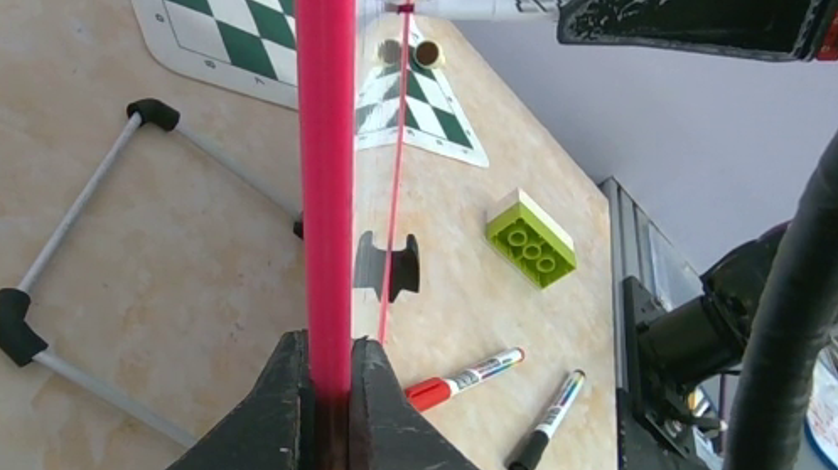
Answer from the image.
Would you say the green block near (530, 238) is wider than 30 mm? Answer: yes
Down or up in the picture: which way must the green block near (530, 238) go to end up at the marker near (530, 455)? Answer: down
